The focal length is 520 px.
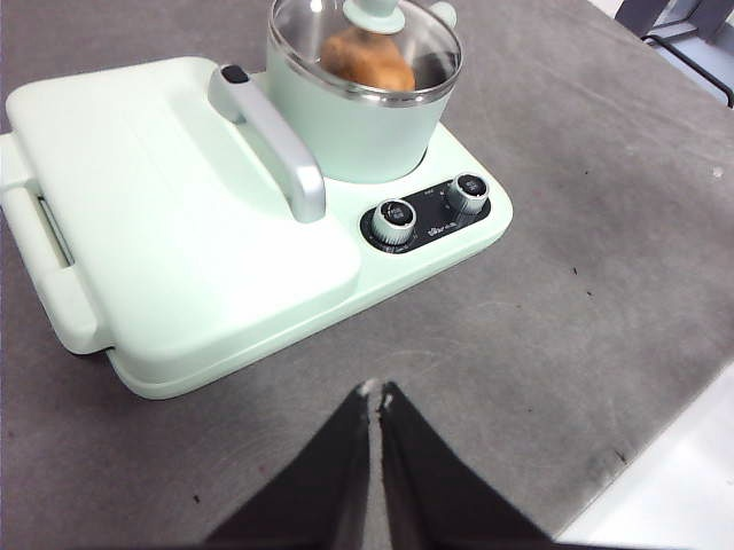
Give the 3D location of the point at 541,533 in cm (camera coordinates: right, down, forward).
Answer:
(2.1, 3.3, 6.7)

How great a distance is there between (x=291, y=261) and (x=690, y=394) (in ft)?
1.24

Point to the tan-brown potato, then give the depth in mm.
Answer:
[365, 59], 406 mm

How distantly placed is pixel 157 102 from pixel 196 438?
250mm

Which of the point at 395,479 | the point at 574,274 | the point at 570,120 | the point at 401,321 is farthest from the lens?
the point at 570,120

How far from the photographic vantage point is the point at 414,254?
411mm

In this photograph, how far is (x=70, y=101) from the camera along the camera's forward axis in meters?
0.38

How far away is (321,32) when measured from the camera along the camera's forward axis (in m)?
0.44

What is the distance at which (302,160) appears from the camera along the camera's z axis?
1.127 feet

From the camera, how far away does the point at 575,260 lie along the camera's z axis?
534 mm

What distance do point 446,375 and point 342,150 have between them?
0.20 meters

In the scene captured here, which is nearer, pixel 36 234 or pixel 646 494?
pixel 36 234

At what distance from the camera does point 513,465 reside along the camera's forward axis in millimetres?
390

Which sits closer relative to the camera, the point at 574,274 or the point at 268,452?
the point at 268,452

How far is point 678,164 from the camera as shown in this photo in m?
0.68

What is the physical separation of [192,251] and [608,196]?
19.01 inches

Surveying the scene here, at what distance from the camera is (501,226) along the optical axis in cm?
45.5

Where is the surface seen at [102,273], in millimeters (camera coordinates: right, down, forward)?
(-160, -1, 307)
